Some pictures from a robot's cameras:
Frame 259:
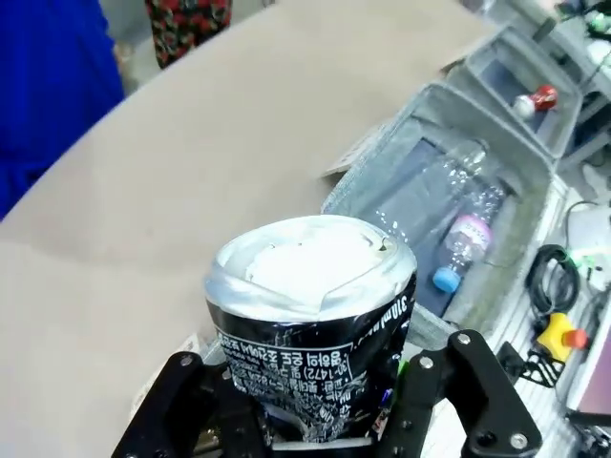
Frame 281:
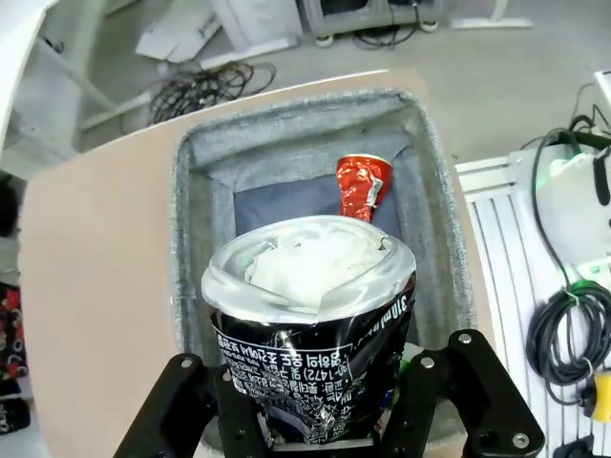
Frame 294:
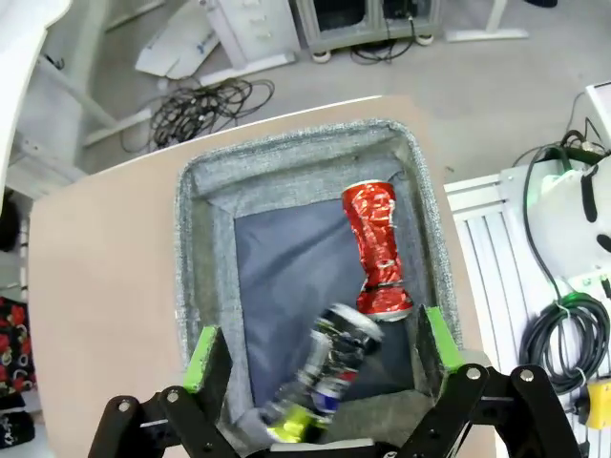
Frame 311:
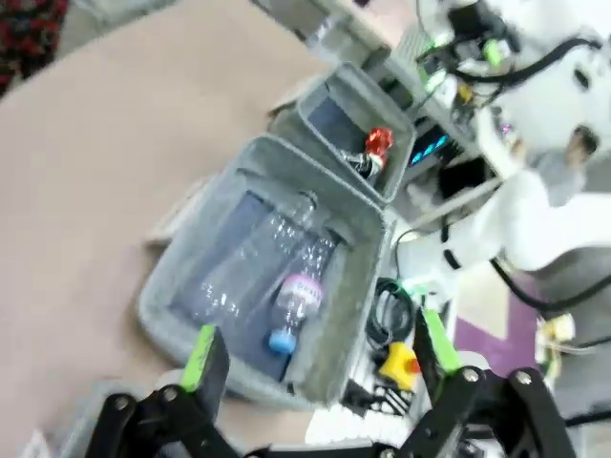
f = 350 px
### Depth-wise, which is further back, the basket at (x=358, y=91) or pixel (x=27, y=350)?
the basket at (x=358, y=91)

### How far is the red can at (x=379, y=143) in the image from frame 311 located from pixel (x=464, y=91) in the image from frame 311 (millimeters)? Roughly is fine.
1478 mm

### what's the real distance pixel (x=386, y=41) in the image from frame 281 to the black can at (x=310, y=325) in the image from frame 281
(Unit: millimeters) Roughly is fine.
1585 mm

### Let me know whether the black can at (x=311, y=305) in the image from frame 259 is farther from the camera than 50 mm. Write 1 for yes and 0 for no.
1

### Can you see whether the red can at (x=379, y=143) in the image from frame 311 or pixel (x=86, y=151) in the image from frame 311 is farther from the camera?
the red can at (x=379, y=143) in the image from frame 311

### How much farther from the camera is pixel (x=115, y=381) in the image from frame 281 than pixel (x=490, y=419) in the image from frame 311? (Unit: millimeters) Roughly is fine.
241 mm

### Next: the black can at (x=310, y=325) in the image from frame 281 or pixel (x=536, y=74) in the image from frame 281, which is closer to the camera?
the black can at (x=310, y=325) in the image from frame 281

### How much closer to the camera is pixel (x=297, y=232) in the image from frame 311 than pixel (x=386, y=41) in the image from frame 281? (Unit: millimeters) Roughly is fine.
836 mm

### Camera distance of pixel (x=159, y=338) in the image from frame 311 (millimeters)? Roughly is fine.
271 mm

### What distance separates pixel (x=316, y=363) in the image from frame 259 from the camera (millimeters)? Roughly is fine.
78 mm

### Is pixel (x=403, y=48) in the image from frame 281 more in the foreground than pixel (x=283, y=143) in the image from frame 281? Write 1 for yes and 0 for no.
0

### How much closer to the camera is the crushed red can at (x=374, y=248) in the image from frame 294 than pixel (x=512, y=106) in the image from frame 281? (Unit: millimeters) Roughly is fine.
890 mm

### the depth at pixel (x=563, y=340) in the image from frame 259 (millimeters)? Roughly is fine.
519 mm

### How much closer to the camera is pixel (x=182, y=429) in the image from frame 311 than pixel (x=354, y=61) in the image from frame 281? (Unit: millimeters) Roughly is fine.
1258 mm

